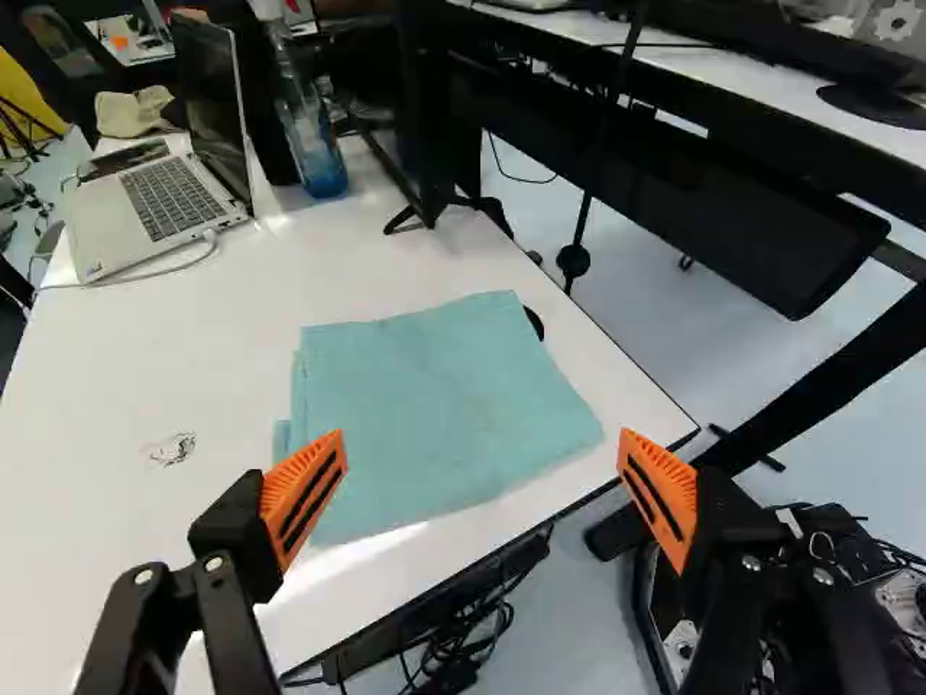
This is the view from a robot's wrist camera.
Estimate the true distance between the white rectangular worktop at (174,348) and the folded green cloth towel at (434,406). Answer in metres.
~0.297 metres

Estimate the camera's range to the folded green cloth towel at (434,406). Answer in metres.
~0.315 metres

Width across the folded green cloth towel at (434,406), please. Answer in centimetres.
~25.0 centimetres

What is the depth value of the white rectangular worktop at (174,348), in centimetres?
~36.7 centimetres

